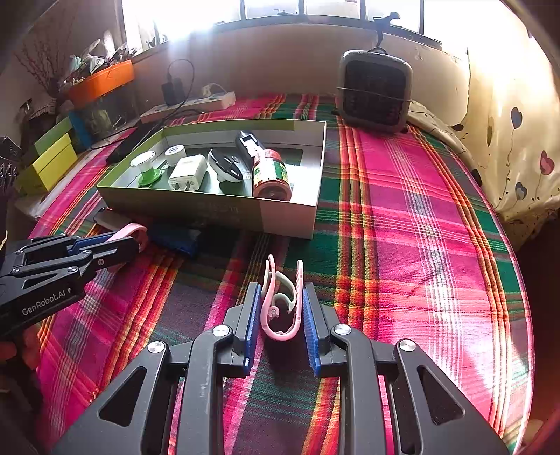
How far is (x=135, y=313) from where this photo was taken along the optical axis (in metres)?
0.13

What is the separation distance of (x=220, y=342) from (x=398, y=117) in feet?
1.17

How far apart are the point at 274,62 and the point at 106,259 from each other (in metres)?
0.52

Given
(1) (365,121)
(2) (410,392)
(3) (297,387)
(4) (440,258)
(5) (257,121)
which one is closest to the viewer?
(2) (410,392)

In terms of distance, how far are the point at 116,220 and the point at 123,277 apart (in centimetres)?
7.0

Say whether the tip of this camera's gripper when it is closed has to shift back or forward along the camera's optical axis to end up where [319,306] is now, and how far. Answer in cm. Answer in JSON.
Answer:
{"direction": "back", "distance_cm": 3.7}

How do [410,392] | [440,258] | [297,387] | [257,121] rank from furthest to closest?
[257,121] → [440,258] → [297,387] → [410,392]

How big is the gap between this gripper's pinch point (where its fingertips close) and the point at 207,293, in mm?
51

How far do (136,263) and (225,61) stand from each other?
52.7cm

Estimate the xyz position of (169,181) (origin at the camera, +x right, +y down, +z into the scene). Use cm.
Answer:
(-11.1, -5.5, 19.5)

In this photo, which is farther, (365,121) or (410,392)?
(365,121)

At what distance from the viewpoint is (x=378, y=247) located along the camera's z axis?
155 mm

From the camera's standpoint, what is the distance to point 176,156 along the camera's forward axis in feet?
0.78

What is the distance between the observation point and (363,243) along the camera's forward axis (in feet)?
0.52

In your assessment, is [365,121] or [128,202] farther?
[365,121]

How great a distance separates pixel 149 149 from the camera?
0.25 meters

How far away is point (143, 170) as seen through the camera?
214 millimetres

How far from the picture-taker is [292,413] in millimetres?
87

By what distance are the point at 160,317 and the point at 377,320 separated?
0.15m

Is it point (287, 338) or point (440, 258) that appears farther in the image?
point (440, 258)

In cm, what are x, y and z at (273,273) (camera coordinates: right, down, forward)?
(-0.3, 2.3, 12.6)

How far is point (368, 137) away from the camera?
0.902 ft

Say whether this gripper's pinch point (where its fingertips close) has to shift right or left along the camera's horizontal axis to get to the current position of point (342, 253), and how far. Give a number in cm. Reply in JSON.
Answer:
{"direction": "right", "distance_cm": 4.5}

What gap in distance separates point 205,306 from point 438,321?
6.39 inches

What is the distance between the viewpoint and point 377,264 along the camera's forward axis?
0.478ft

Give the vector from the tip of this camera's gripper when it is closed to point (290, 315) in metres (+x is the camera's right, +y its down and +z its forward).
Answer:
(0.006, 0.010, -0.012)

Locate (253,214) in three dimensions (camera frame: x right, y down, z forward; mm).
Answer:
(-18, -15, 155)
